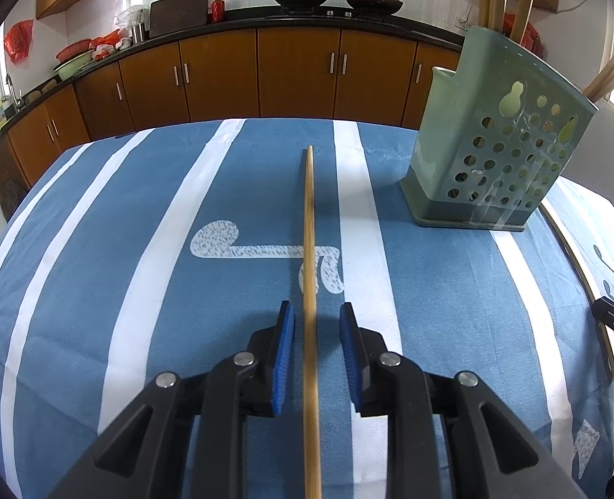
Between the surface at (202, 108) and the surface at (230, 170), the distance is 118.8 cm.
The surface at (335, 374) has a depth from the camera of 11.0 cm.
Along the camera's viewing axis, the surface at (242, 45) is 86.0 cm out.
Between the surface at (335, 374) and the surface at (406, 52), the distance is 133.1 cm.
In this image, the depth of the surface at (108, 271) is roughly 13.8 cm.
